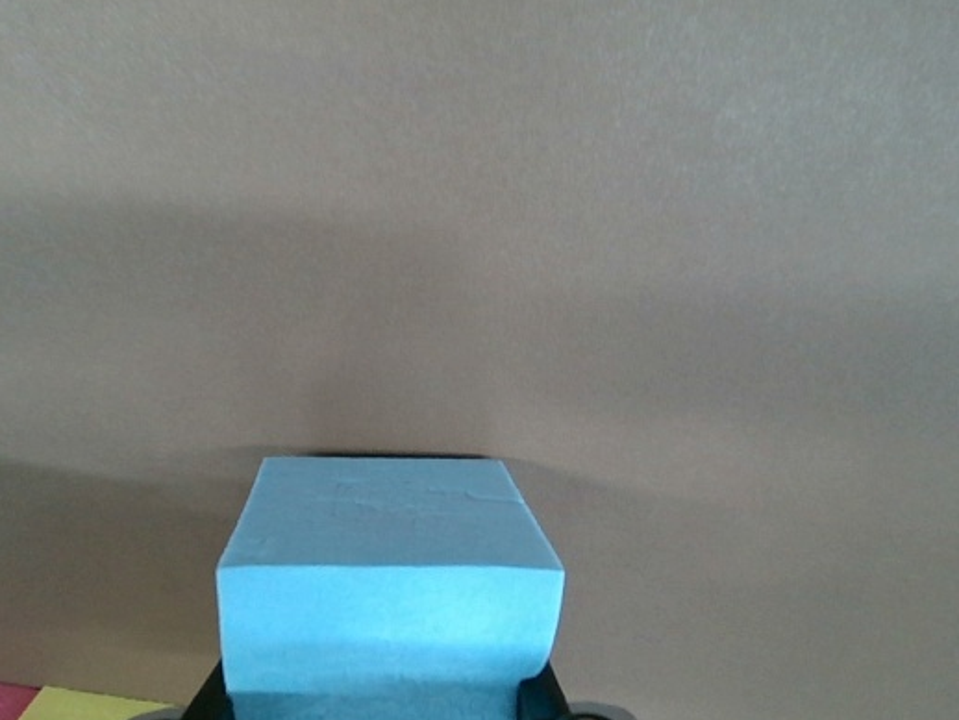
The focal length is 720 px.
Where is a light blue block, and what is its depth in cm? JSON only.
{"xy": [389, 585], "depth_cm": 12.0}
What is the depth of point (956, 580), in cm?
19.7
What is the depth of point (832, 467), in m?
0.187
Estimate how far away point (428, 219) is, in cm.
16.8
